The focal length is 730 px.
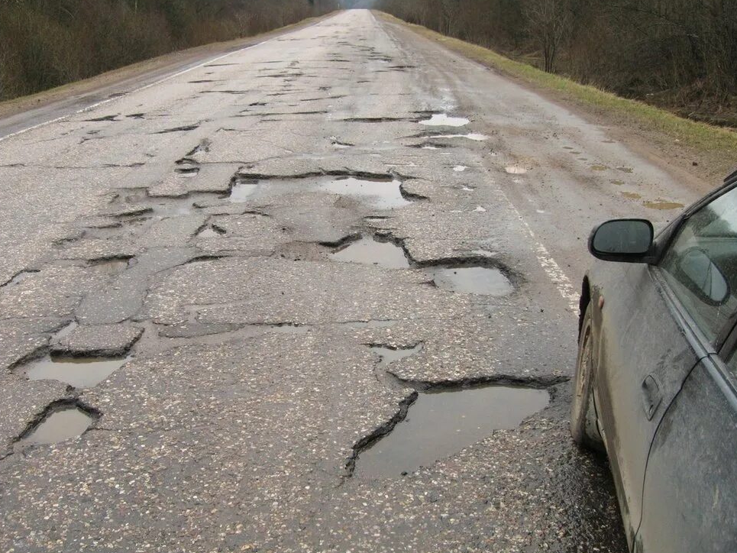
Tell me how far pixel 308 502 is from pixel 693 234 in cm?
161

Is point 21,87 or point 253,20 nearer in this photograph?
point 21,87

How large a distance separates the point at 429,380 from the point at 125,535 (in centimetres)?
158

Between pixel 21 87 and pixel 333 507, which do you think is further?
pixel 21 87

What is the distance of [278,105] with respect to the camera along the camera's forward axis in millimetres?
12256

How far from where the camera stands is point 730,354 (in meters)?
1.67

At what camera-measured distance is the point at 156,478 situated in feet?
9.23

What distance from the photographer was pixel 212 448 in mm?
2995

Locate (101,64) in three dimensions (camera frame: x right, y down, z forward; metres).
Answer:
(-8.08, -6.40, 22.07)

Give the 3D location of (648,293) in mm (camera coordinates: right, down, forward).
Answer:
(897, 55, 2342)

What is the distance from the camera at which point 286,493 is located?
107 inches

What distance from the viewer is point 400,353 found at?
384 centimetres

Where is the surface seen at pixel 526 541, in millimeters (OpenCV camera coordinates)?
(526, 882, 2437)

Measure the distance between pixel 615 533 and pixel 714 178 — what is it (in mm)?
6261

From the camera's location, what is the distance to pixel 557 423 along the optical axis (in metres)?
3.18

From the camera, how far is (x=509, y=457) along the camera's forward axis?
294cm

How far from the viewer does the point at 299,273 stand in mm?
4947

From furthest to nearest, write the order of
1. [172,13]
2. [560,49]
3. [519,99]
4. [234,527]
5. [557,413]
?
1. [172,13]
2. [560,49]
3. [519,99]
4. [557,413]
5. [234,527]

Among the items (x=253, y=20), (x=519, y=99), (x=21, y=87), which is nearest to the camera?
(x=519, y=99)

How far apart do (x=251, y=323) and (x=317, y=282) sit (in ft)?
2.42

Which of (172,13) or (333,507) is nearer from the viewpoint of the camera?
(333,507)

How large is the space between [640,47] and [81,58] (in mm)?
14971

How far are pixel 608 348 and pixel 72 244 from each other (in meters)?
4.38
